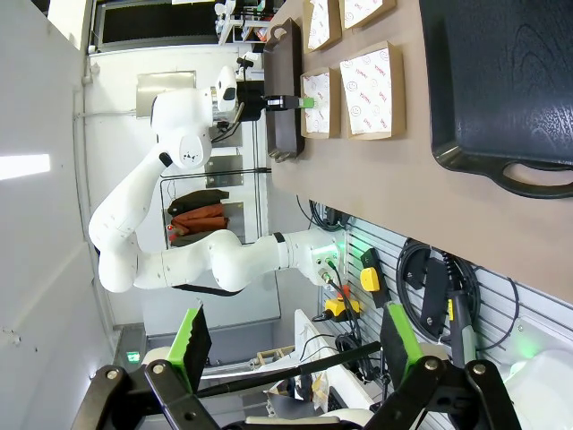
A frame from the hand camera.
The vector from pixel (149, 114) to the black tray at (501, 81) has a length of 4.16m.
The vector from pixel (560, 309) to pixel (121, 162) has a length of 4.34m.
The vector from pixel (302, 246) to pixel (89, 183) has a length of 3.80m.
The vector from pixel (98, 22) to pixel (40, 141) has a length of 2.30m.
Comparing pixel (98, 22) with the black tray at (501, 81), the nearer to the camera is the black tray at (501, 81).
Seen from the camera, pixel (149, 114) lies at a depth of 3.71m.
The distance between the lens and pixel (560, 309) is 0.32m.
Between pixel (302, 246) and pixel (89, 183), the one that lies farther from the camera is pixel (89, 183).
